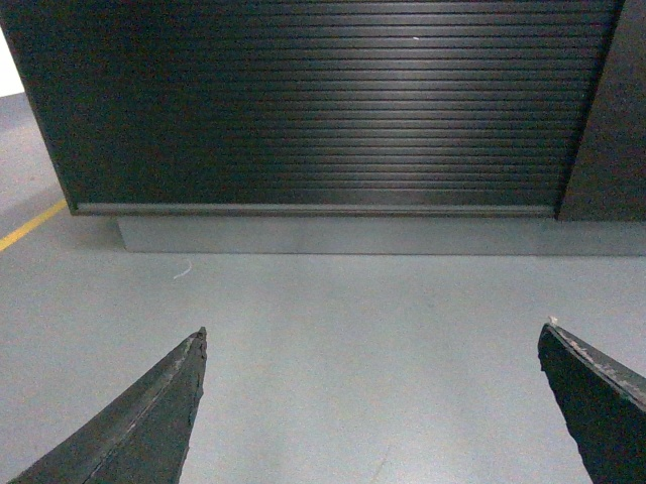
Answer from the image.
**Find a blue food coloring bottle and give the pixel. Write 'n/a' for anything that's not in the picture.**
n/a

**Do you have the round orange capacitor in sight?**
Nope

